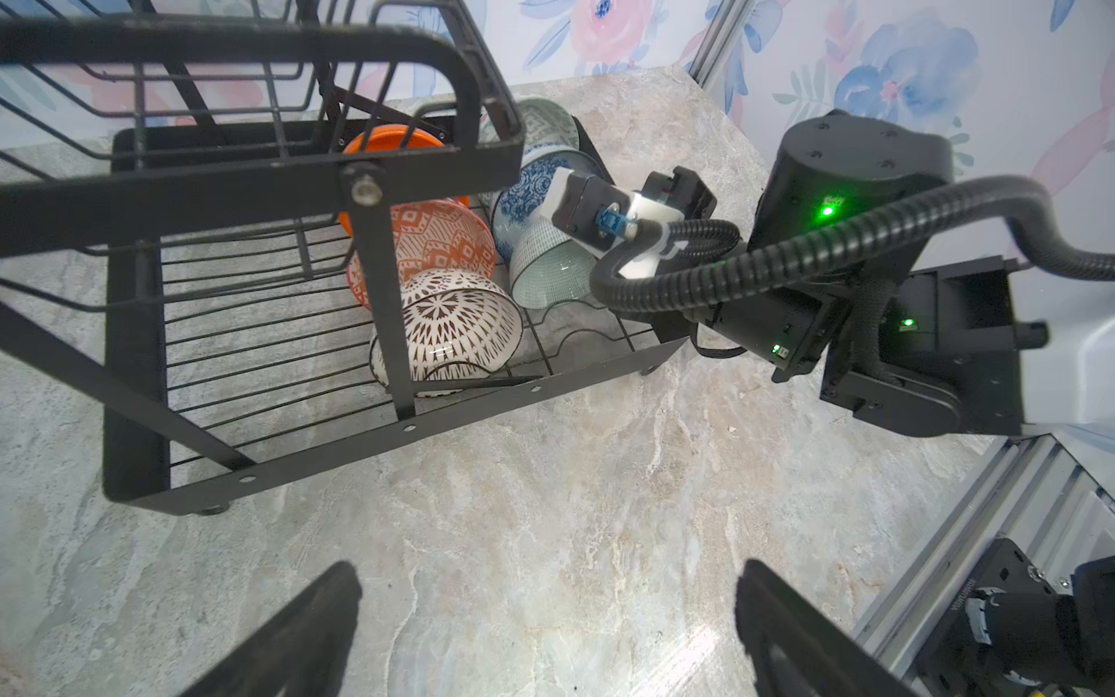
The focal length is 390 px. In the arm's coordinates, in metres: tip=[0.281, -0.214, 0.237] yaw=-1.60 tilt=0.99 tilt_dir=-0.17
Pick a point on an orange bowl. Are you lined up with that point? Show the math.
Orange bowl: at (443, 238)
Where the gripper would land if it went straight down: (478, 587)
Gap right in the picture ≈ -0.056 m
Gap up in the picture ≈ 0.251 m
Picture right, in the arm's axes = (cos(yaw), sin(yaw)) = (cos(-1.60), sin(-1.60)) = (-0.029, -1.000)
Picture up, in the arm's axes = (-sin(yaw), cos(yaw)) = (1.000, -0.029)
Move = gap right × picture right + gap up × picture up = -0.056 × (-0.029, -1.000) + 0.251 × (1.000, -0.029) = (0.253, 0.049) m
Target = tip + move = (0.281, -0.214) + (0.253, 0.049) = (0.534, -0.165) m
Length of the move = √(0.253² + 0.049²) = 0.258 m
Lined up (within 0.02 m)? 0.258 ≥ 0.02, so no
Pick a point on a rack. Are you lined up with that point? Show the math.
Rack: at (238, 390)
Where the gripper would land if it went straight down: (478, 587)
Gap right in the picture ≈ -0.199 m
Gap up in the picture ≈ 0.127 m
Picture right, in the arm's axes = (cos(yaw), sin(yaw)) = (cos(-1.60), sin(-1.60)) = (-0.029, -1.000)
Picture up, in the arm's axes = (-sin(yaw), cos(yaw)) = (1.000, -0.029)
Move = gap right × picture right + gap up × picture up = -0.199 × (-0.029, -1.000) + 0.127 × (1.000, -0.029) = (0.133, 0.195) m
Target = tip + move = (0.281, -0.214) + (0.133, 0.195) = (0.414, -0.019) m
Length of the move = √(0.133² + 0.195²) = 0.236 m
Lined up (within 0.02 m)? 0.236 ≥ 0.02, so no
